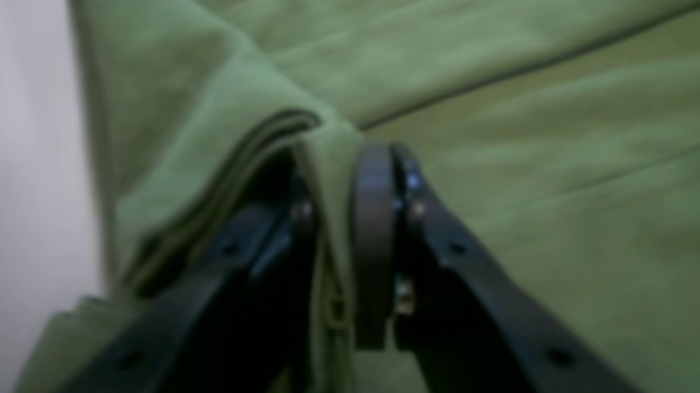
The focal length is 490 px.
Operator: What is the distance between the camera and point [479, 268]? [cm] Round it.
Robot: Point [479, 268] sits about 8 cm away.
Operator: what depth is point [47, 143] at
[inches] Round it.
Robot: Somewhere near 7 in.
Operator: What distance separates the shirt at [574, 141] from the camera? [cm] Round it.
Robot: Around 16 cm.
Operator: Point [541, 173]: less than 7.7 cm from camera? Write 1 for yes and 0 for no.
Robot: 0
